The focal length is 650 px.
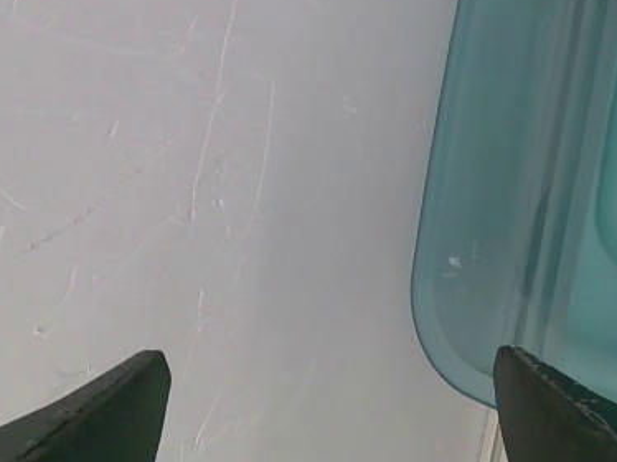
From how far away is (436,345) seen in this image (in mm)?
392

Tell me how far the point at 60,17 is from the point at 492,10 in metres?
0.28

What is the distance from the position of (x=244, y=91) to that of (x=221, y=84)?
0.56 inches

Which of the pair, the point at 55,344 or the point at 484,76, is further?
the point at 484,76

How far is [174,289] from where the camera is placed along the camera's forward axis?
1.134ft

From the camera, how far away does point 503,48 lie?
44.7cm

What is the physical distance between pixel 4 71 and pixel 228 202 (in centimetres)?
12.5

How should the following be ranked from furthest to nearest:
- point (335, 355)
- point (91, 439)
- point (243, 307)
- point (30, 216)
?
1. point (335, 355)
2. point (243, 307)
3. point (30, 216)
4. point (91, 439)

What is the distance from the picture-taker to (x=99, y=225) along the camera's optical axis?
1.057ft

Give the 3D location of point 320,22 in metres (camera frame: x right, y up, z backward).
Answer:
(0.008, 0.123, -0.392)

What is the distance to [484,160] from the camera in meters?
0.43

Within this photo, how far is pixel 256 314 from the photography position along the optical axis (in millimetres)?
376

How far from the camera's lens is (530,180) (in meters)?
0.44

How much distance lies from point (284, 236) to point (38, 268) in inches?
5.42

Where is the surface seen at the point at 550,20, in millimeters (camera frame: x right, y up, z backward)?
(170, 147, -456)

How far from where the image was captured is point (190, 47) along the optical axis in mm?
346

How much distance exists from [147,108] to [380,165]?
15.7 centimetres

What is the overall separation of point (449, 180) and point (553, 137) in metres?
0.08

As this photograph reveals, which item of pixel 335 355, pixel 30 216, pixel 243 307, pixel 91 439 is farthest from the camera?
pixel 335 355

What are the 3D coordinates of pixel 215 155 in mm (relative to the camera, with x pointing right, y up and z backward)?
(-50, 40, -357)

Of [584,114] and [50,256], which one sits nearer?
[50,256]

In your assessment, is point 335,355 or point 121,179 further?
point 335,355

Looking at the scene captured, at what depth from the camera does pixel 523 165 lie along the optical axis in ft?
1.45
